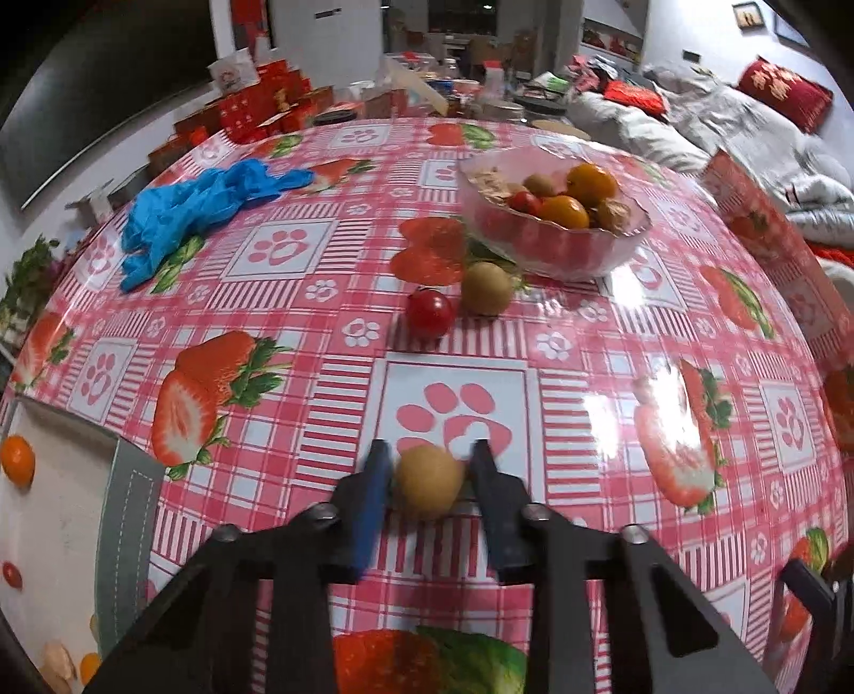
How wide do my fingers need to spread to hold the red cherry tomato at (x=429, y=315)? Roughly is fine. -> Somewhere near 22 mm.
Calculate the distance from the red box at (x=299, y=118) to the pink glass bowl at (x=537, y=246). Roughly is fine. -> Looks like 2265 mm.
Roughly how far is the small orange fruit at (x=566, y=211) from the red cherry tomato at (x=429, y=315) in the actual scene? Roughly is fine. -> Looks like 107 mm.
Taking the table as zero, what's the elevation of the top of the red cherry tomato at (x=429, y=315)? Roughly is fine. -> Its top is 19 mm up.
